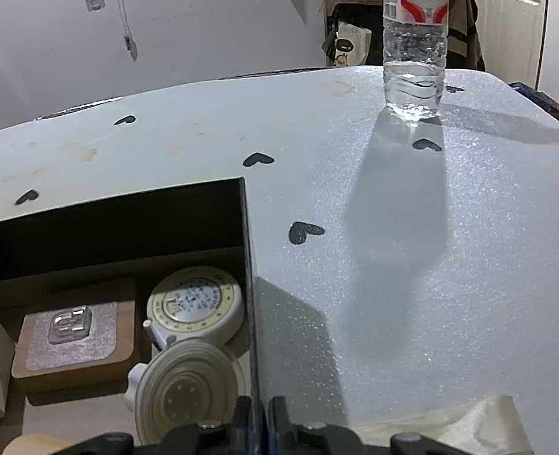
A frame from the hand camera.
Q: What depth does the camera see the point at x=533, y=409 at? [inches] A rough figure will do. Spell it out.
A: Seven inches.
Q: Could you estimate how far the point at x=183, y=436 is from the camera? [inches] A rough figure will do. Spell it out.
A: Three inches.
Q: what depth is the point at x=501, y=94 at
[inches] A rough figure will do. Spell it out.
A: Twenty inches.
